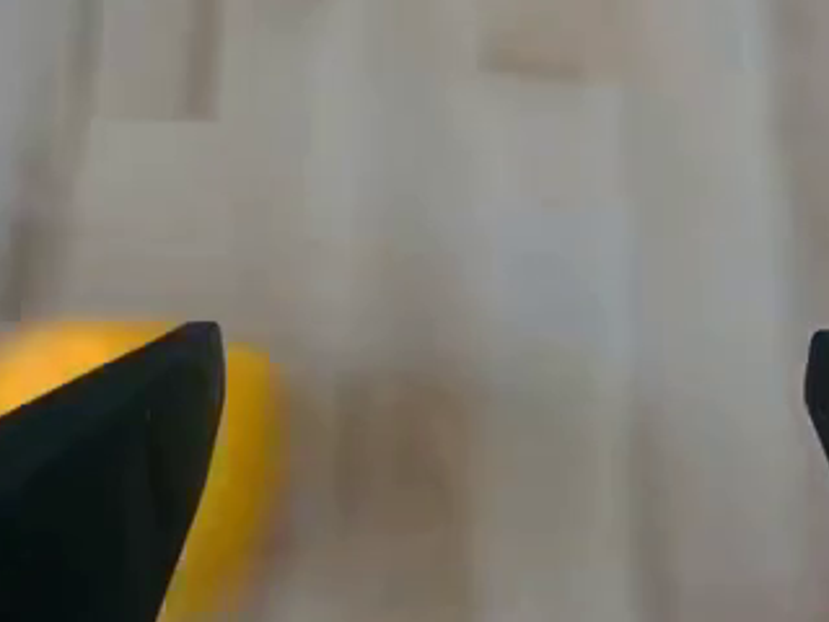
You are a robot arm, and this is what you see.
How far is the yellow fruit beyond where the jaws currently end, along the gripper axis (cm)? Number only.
8
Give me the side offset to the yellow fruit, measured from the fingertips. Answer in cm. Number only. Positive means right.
-11
